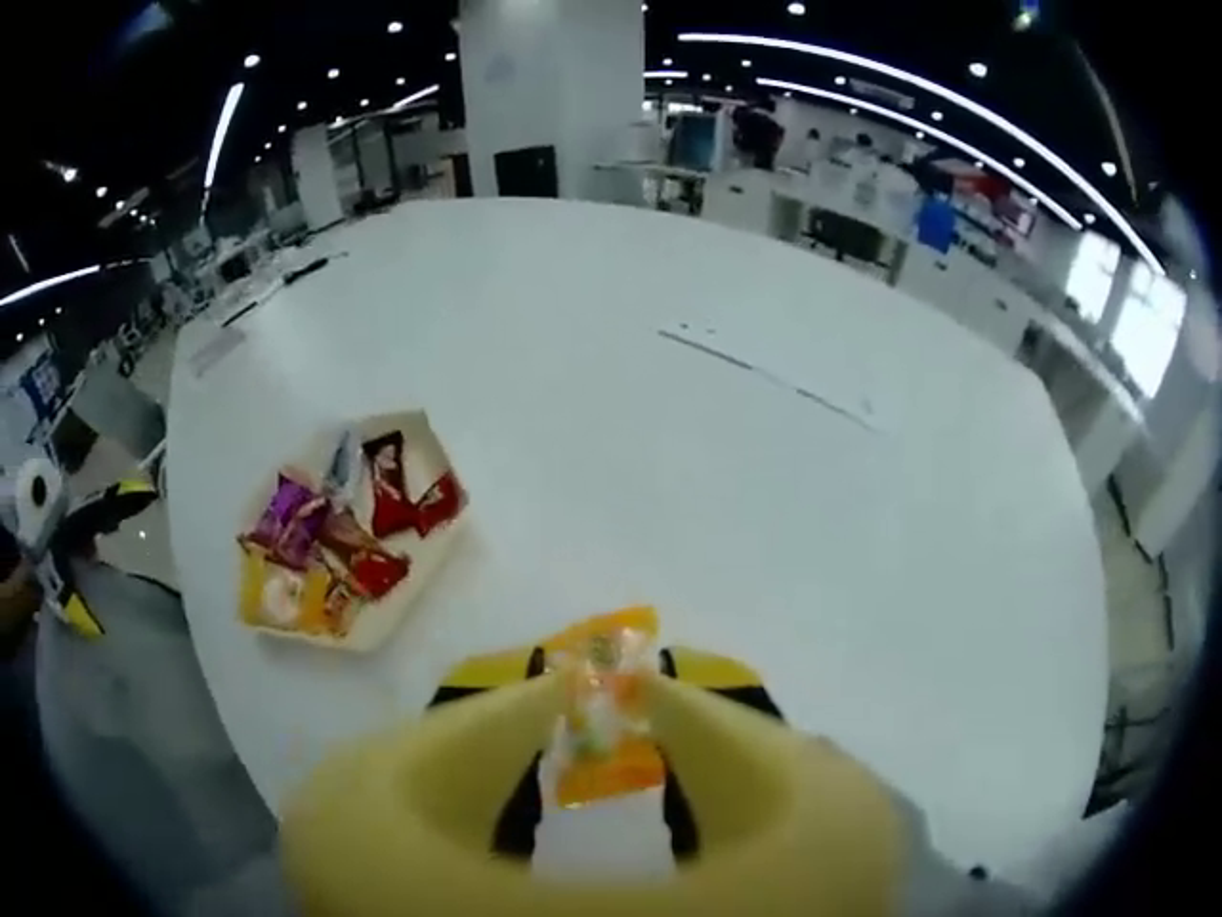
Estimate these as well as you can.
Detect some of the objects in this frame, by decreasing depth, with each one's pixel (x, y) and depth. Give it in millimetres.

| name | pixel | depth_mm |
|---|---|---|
| beige snack tray | [424, 457] | 303 |
| red snack packet | [392, 509] | 258 |
| red snack packet | [442, 501] | 258 |
| purple snack packet | [293, 520] | 236 |
| red snack packet | [373, 570] | 226 |

